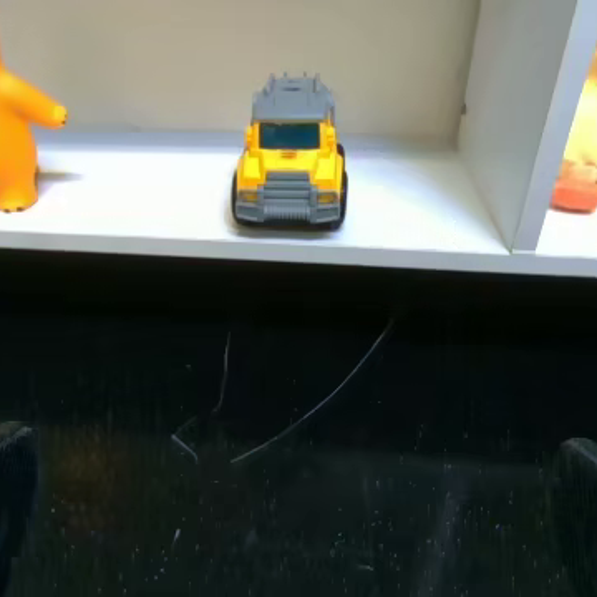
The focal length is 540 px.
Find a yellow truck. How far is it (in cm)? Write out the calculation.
Position in the image: (289, 179)
Edge pixels: (245, 148), (343, 154)
Size in pixels = √((343 − 245)² + (154 − 148)²) = 98 px
True size ≈ 5.2 cm
Distance = focal length × true size / size in pixels = 540 × 5.2 / 98 = 28.7 cm
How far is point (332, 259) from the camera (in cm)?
29.8
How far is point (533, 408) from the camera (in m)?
0.310
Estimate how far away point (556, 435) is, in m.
0.293
